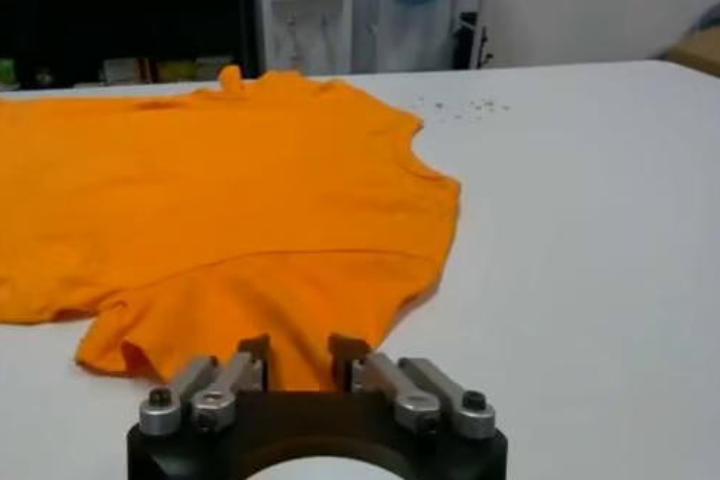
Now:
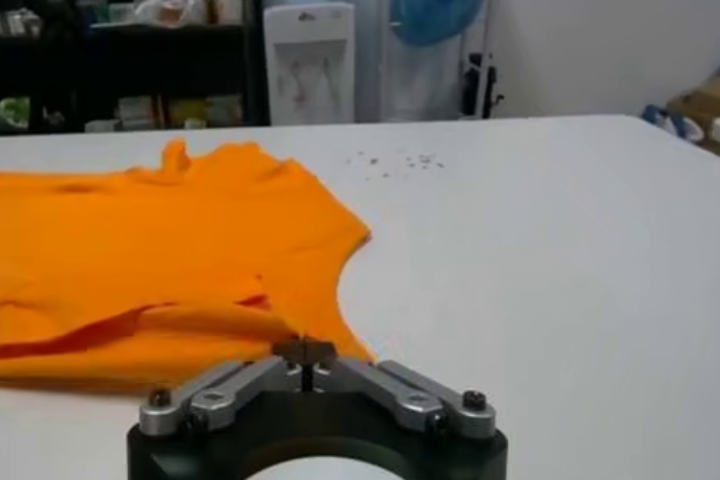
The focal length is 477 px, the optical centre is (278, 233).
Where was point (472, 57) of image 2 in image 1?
[464, 15]
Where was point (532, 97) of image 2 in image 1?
[518, 57]
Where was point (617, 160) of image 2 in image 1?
[672, 99]
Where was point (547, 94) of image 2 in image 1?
[533, 54]
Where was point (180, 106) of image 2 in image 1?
[169, 68]
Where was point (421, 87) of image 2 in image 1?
[412, 47]
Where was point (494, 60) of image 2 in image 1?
[483, 19]
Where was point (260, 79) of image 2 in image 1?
[253, 38]
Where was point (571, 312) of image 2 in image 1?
[694, 226]
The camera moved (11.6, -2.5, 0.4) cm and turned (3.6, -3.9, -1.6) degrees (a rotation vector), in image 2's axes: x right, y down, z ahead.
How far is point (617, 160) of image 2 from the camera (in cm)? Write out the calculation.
In image 1: (672, 99)
Lens distortion: small
Without the rotation = (672, 99) rotated by (-3.6, 3.9, 1.6) degrees = (727, 136)
Disparity in x = 727 − 617 = 110 px
Pixels from centre = 727 − 278 = 449 px
Depth = (focal length × move right − pixels from centre × move ahead) / disparity = (477 × 11.6 − 449 × 0.4) / 110 = (5533.2 − 179.6) / 110 = 5353.6 / 110 = 48.7 cm
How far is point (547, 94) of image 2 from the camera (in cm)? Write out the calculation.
In image 1: (533, 54)
Lens distortion: small
Without the rotation = (533, 54) rotated by (-3.6, 3.9, 1.6) degrees = (575, 89)
Disparity in x = 575 − 547 = 28 px
Pixels from centre = 575 − 278 = 297 px
Depth = (focal length × move right − pixels from centre × move ahead) / disparity = (477 × 11.6 − 297 × 0.4) / 28 = (5533.2 − 118.8) / 28 = 5414.4 / 28 = 193.4 cm
